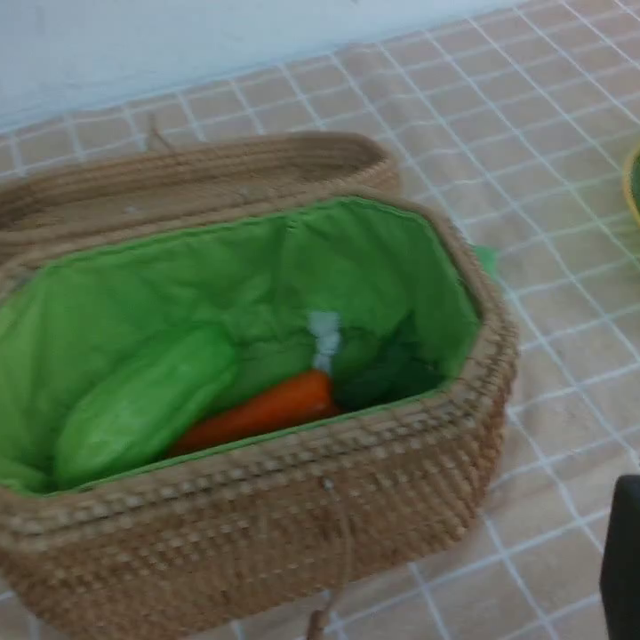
Is the pixel column number of the green gourd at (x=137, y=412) lower than that of the image's centre column?
yes
Which half of the photo, left or right, would you crop off to keep the green gourd?
right
